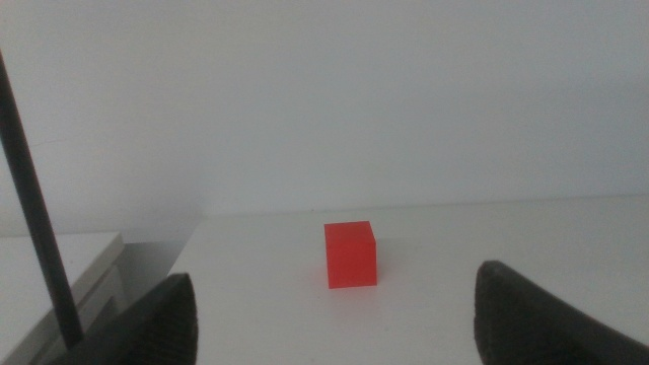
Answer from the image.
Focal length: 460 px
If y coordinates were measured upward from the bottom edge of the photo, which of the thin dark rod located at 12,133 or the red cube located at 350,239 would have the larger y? The thin dark rod
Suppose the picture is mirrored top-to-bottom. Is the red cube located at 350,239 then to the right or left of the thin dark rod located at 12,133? Right
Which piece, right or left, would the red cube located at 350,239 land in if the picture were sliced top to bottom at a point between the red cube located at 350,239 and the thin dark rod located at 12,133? Right
